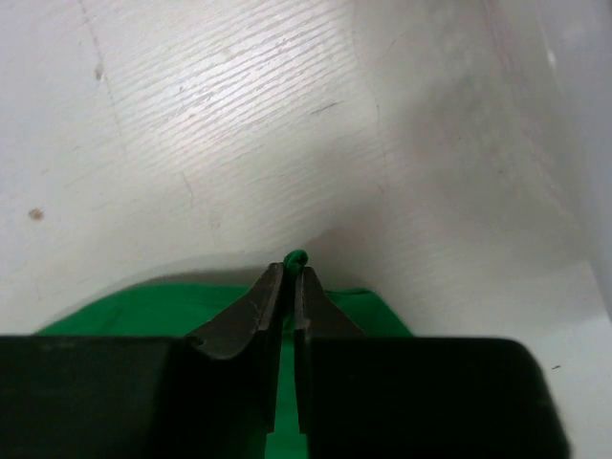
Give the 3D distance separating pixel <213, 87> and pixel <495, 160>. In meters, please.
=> 0.126 m.
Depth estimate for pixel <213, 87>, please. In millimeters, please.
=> 158 mm.
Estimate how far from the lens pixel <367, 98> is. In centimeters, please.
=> 15.7 cm.
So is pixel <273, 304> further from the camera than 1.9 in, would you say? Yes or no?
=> Yes.
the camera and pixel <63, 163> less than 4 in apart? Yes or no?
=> No.
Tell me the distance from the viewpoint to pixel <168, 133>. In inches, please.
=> 6.5 in.
